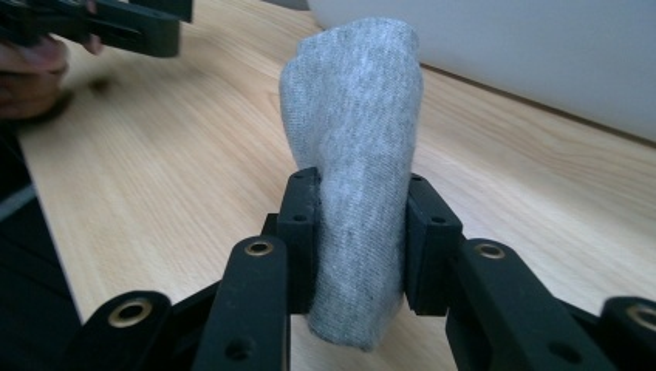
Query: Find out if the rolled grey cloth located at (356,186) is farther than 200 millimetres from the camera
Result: No
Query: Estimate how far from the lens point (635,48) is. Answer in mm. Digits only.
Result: 116
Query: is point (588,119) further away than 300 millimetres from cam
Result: No
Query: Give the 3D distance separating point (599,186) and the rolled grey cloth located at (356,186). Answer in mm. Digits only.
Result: 113
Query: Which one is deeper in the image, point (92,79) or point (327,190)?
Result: point (92,79)
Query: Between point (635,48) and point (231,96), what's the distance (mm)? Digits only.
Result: 195
